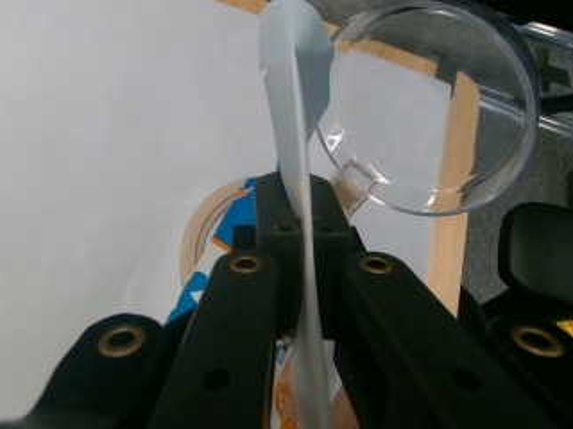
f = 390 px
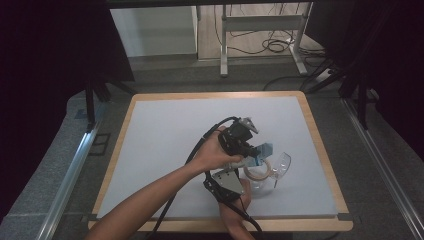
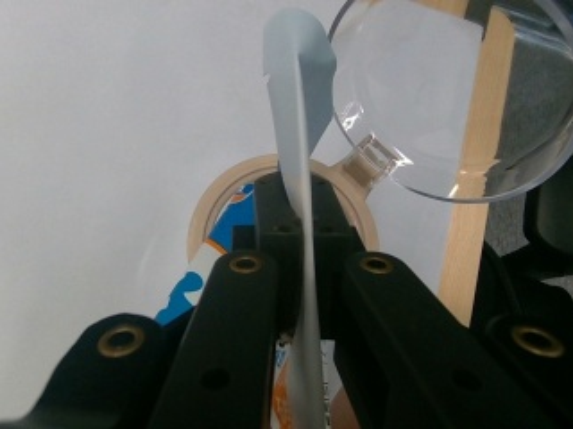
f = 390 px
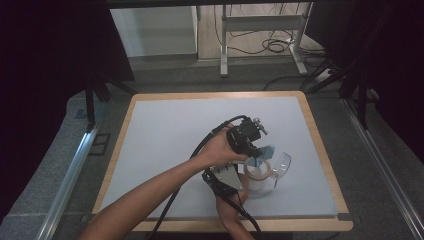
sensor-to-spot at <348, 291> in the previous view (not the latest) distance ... 7.6 centimeters
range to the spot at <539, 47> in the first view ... 138.4 centimeters
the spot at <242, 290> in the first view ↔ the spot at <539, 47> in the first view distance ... 168.8 centimeters
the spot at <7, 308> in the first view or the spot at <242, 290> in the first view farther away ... The spot at <7, 308> in the first view
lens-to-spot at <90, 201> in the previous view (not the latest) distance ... 24.2 centimeters
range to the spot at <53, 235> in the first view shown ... 24.1 centimeters
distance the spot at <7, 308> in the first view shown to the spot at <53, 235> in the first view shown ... 5.0 centimeters
